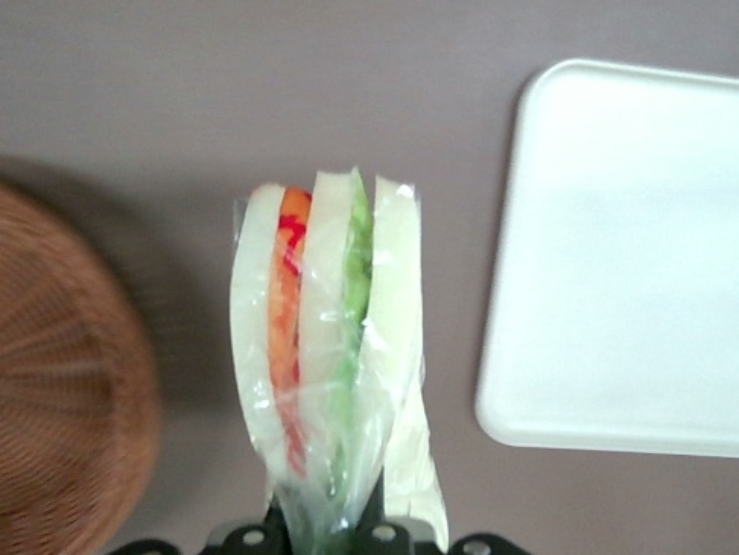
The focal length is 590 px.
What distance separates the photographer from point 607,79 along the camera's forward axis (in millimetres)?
359

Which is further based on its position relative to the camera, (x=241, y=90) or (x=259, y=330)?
(x=241, y=90)

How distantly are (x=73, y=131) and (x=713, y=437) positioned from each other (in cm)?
49.0

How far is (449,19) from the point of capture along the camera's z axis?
35.1cm

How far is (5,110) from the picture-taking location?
36.7 centimetres

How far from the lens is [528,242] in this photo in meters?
0.39

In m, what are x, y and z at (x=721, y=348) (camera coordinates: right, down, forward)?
(0.254, 0.052, 0.408)

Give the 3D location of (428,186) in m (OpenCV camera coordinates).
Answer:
(0.038, -0.059, 0.378)

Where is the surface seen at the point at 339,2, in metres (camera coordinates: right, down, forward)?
(-0.018, -0.165, 0.350)

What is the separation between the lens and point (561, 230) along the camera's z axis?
1.258 ft

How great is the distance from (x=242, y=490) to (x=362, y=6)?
33.9 cm

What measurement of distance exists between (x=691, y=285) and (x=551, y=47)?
190 mm

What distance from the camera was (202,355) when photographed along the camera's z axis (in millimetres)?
409

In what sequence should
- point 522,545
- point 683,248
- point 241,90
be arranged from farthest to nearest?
point 522,545, point 683,248, point 241,90

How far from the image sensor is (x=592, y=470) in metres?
0.43

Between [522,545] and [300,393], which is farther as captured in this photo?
[522,545]

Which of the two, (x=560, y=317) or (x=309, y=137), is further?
(x=560, y=317)

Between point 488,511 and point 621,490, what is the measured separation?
0.336ft

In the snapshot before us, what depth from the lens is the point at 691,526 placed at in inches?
17.62

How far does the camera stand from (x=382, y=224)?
0.504ft

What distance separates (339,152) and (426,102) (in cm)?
6.3

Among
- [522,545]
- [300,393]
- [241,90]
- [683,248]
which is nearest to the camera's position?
[300,393]

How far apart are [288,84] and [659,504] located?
1.340 ft
